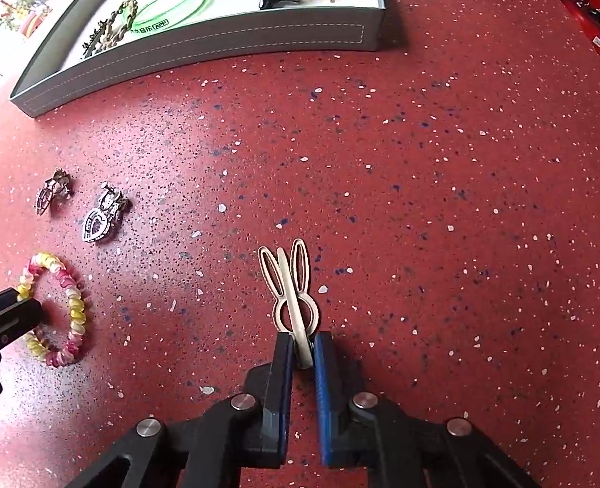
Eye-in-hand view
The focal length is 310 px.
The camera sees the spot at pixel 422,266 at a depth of 5in.
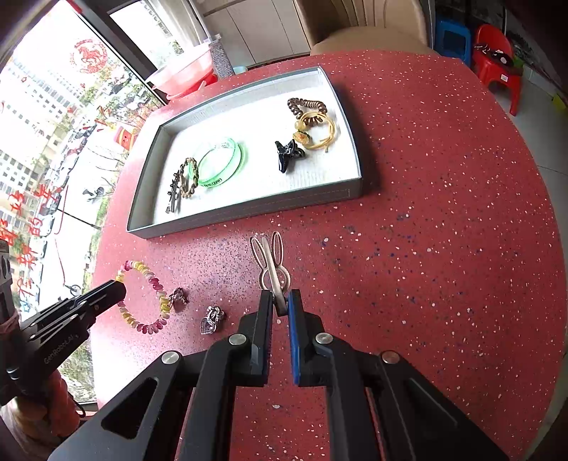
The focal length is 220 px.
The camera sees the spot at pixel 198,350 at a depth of 8in.
